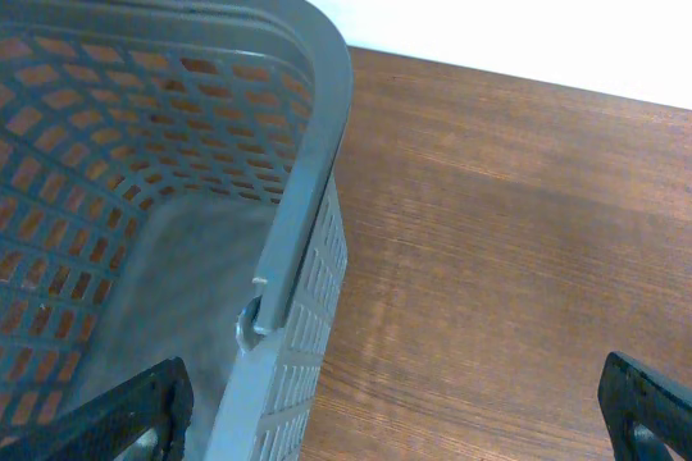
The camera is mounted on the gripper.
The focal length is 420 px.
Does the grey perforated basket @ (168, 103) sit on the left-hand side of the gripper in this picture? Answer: yes
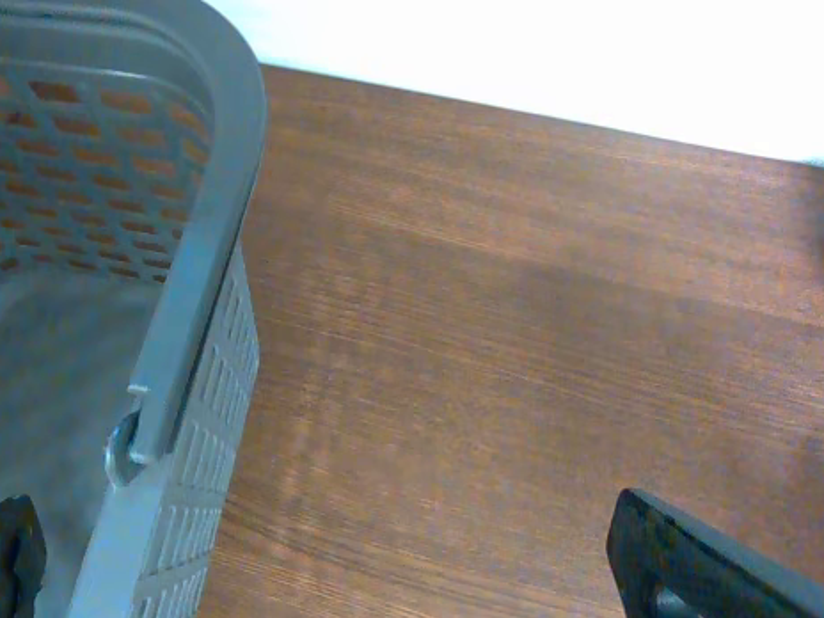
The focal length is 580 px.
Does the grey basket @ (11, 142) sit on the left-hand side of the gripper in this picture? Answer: yes
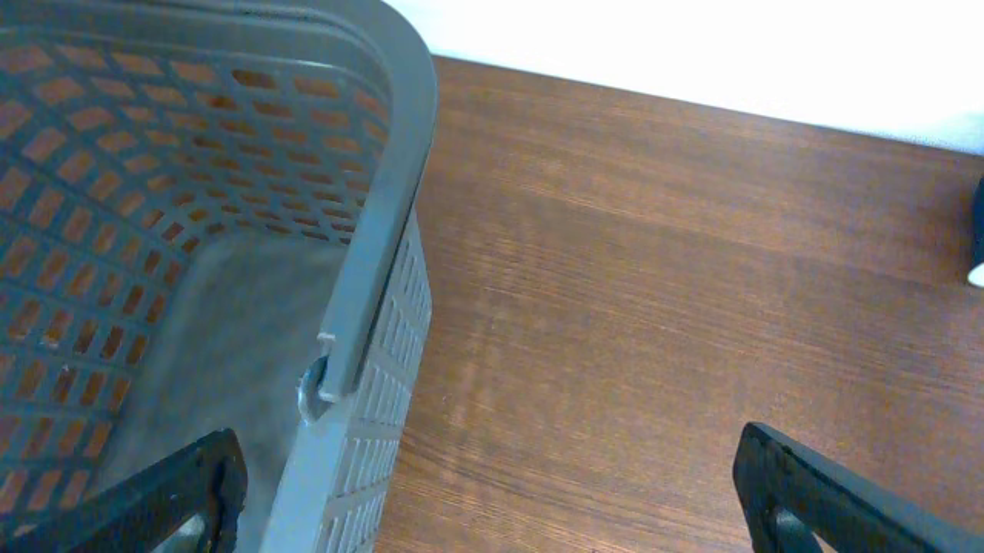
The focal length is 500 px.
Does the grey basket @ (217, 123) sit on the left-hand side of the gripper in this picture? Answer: yes
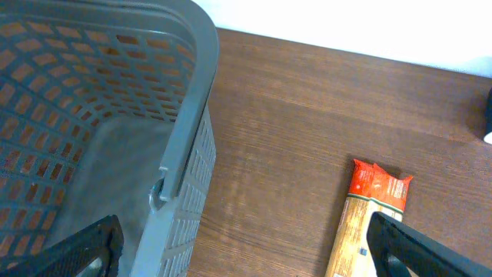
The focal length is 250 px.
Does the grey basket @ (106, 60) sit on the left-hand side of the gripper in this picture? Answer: yes
